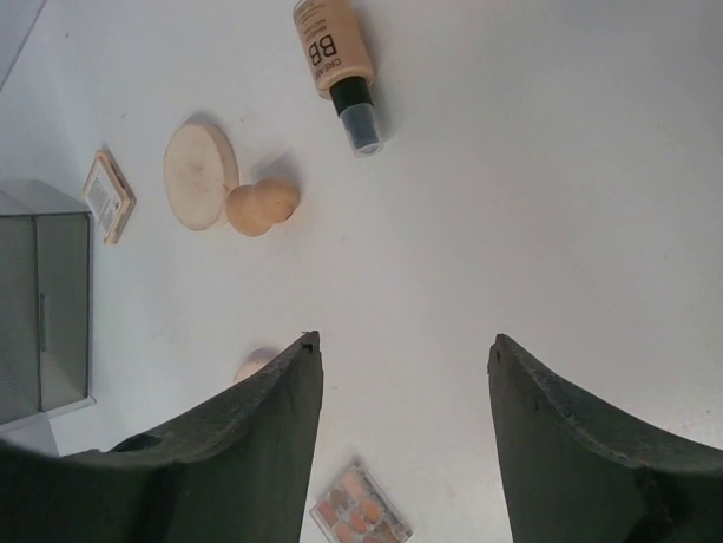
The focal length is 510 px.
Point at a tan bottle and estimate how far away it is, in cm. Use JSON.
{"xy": [317, 23], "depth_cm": 29.5}
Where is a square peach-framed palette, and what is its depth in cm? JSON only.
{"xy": [356, 516], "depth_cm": 38.3}
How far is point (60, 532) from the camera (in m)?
0.042
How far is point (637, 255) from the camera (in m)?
0.246
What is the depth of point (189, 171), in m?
0.427
